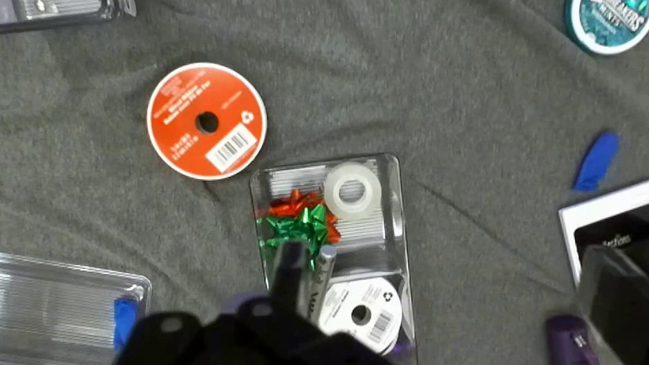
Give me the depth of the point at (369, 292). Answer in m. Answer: 0.487 meters
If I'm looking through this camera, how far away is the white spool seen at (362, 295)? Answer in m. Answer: 0.486 meters
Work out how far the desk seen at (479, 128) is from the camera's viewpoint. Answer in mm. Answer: 479 millimeters
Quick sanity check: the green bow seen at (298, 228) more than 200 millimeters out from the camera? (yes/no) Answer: yes
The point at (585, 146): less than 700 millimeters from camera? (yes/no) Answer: yes
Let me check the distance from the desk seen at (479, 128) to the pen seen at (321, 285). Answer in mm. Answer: 209 millimeters
